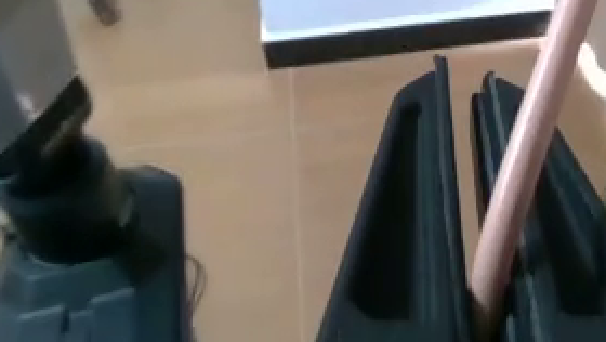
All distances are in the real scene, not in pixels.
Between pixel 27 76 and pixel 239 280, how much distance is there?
1.075 metres

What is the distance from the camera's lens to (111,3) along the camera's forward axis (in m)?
2.332

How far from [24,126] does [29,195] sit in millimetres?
86

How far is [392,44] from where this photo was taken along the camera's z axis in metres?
1.913

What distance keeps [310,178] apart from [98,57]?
85.4cm

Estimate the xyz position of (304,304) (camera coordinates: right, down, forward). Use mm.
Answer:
(8, 257, 1399)

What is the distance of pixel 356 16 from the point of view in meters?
1.897

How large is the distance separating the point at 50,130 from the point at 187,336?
0.177m

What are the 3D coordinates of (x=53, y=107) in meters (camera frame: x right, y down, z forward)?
(-0.155, -0.041, 0.473)

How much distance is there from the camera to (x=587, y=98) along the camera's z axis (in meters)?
1.469

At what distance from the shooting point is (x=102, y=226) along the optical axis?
0.557m

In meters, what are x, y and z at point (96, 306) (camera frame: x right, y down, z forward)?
(-0.146, 0.097, 0.546)

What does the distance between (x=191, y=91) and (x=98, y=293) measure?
4.693 ft

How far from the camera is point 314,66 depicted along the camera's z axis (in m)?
1.925

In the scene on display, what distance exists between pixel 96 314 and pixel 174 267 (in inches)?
2.54

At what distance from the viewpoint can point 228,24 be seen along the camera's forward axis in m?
2.137

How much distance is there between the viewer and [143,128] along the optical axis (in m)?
1.869

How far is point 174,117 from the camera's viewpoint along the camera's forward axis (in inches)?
73.82
